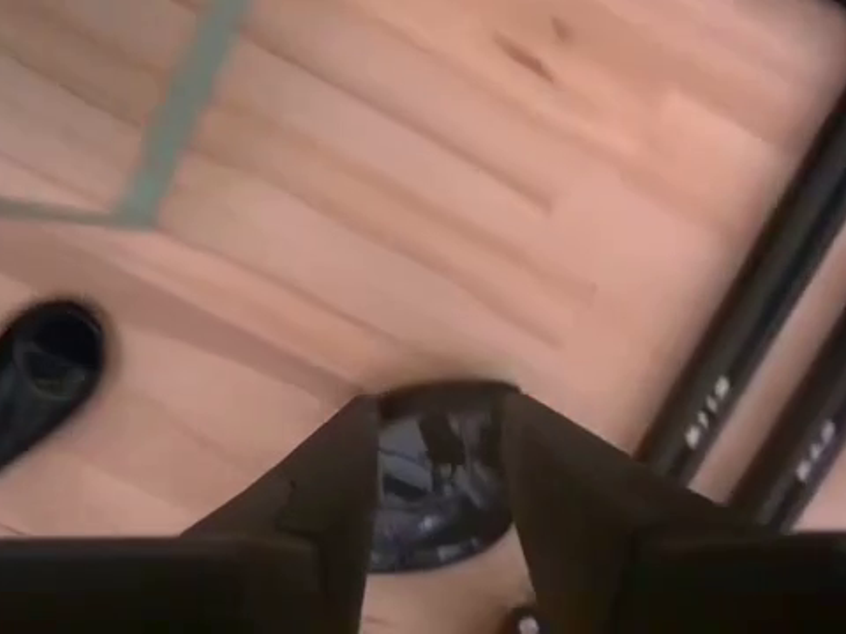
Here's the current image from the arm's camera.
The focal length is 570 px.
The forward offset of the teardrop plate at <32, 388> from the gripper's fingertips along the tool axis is thirteen centimetres.
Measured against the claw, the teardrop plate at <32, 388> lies left.
